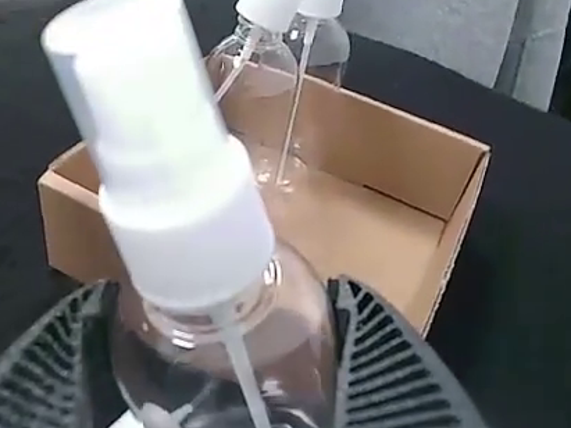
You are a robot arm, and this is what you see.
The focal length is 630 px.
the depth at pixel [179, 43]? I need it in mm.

83 millimeters

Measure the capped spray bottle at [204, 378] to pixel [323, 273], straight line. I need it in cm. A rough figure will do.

20 centimeters

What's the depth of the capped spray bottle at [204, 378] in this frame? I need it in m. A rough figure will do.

0.11 meters

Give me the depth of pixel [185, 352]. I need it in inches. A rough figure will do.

4 inches

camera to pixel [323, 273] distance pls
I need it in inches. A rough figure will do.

12 inches

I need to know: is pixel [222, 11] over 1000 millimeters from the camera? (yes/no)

No

